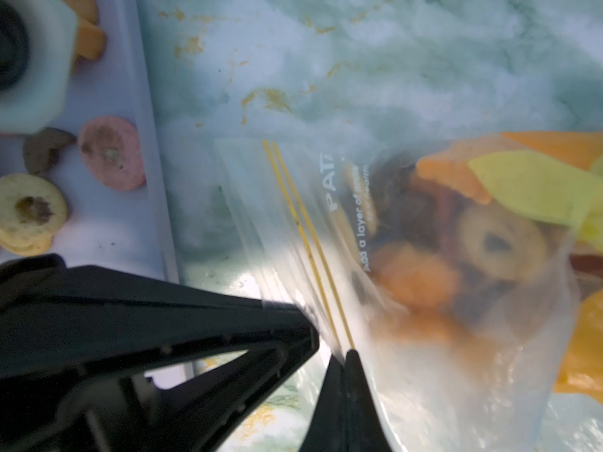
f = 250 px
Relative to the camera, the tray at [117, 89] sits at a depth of 12.5 centimetres.
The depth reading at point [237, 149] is 12.6 centimetres.
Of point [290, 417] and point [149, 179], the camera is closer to point [149, 179].
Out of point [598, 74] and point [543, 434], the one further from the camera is point [543, 434].
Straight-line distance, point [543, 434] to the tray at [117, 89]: 28.9 centimetres.
